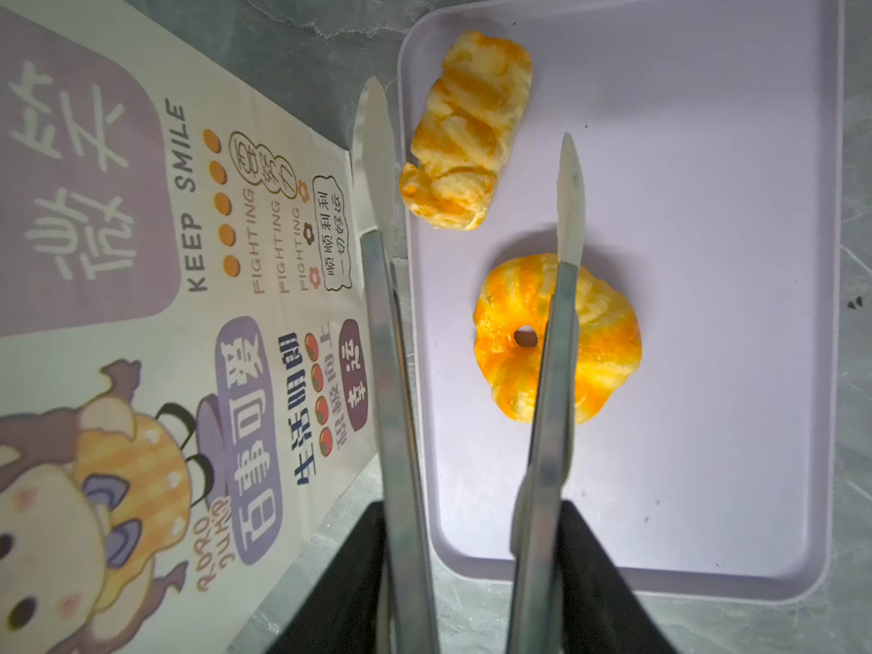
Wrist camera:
1. how much do we shift the wrist sideways to center the fingers on the lilac tray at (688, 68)
Use centimetres. Digits only. Positive means right.
14.3
2. Say whether I should move up or down, in my camera's view, to point at the lilac tray.
up
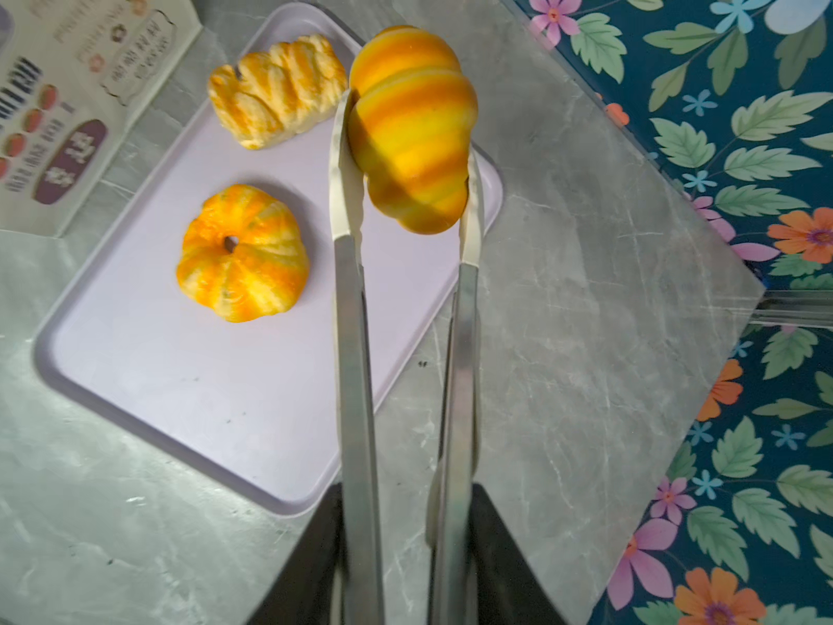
3. how much do we shift the wrist sideways to center the fingers on the tray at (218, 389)
Use centimetres. Digits only. Count right as positive.
-16.5
4. Say whether I should move up or down, in my camera's view, to point at the glossy croissant at (412, 118).
up
